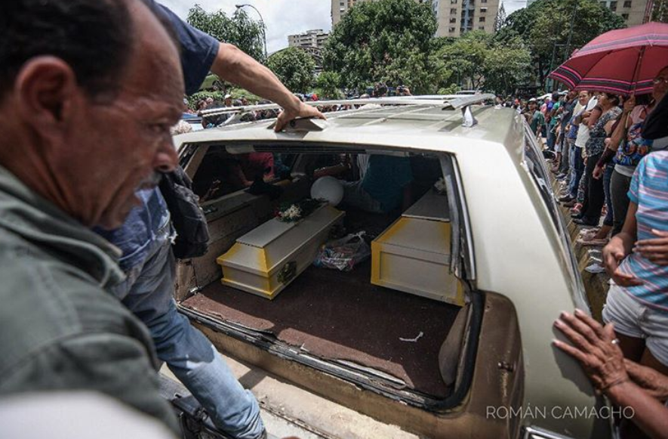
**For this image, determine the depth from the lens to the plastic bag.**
approximately 2.25 m

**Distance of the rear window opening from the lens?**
approximately 1.88 m

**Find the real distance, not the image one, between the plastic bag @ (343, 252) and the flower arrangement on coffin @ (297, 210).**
approximately 0.34 m

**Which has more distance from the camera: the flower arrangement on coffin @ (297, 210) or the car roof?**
the flower arrangement on coffin

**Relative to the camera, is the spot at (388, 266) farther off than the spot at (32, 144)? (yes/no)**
yes

